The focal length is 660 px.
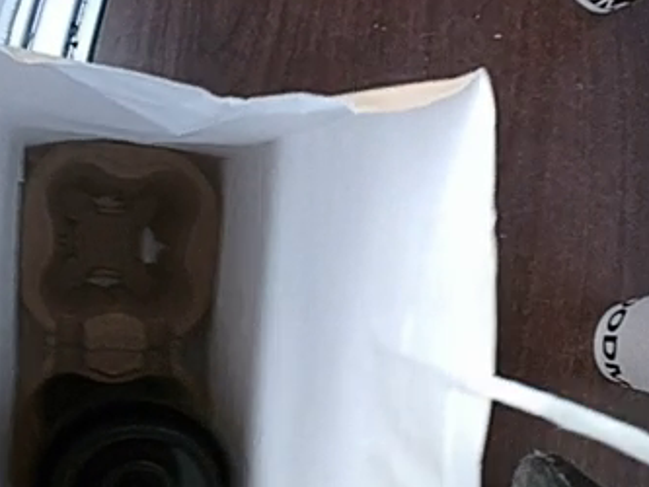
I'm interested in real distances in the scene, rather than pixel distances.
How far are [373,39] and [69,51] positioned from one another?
0.211 metres

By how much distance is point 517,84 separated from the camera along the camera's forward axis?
476 mm

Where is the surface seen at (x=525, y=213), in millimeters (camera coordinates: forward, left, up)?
(467, -146, 19)

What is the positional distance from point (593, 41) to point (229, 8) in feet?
0.980

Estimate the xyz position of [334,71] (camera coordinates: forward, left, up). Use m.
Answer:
(0.442, -0.008, 0.117)

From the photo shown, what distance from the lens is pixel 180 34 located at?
0.419m

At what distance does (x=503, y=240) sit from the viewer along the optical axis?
461mm

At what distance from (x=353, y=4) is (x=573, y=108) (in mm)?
191

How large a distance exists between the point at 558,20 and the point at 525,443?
325mm

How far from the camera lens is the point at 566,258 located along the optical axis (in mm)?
472

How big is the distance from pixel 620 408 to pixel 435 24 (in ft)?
1.064

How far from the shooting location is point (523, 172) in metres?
0.470

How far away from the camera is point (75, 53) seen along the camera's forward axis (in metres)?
0.400

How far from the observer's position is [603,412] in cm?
46.8

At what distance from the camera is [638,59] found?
0.510 m

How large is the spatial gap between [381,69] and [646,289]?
0.896ft

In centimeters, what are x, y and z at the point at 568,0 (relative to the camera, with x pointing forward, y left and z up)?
(49.8, -20.6, 19.3)

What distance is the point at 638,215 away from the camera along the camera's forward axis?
493mm
